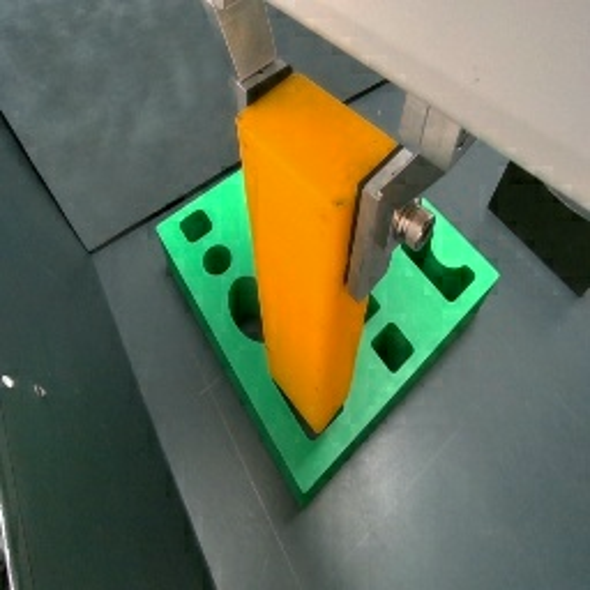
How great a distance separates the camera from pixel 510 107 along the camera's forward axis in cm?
6.4

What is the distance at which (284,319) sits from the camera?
17.6cm

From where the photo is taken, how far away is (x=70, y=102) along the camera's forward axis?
369 millimetres

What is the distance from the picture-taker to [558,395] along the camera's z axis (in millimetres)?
329

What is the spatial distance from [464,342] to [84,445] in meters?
0.329

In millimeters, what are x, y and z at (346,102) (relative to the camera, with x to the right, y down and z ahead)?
(84, -208, 511)

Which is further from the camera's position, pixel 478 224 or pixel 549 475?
pixel 478 224

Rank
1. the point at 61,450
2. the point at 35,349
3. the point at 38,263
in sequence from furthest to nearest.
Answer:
the point at 38,263
the point at 35,349
the point at 61,450

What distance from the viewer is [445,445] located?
310mm

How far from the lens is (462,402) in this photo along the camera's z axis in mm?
327

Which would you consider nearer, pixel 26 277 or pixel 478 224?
pixel 26 277

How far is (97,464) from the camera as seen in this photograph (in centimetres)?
22.5

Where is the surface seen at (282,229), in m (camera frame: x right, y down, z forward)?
(-0.002, -0.019, 0.137)

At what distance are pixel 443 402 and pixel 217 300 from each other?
0.214 m

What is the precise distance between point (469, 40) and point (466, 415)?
0.310m

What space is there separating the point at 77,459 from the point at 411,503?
0.244 m

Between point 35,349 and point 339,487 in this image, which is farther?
point 339,487

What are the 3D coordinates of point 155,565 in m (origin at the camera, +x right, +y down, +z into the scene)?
(-0.082, 0.125, 0.222)

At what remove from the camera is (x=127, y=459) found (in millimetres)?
256

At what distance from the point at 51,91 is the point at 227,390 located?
28.8 centimetres

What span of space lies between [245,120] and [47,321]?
21.2cm

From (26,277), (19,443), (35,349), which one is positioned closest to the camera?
(19,443)

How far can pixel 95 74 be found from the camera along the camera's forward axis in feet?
1.231
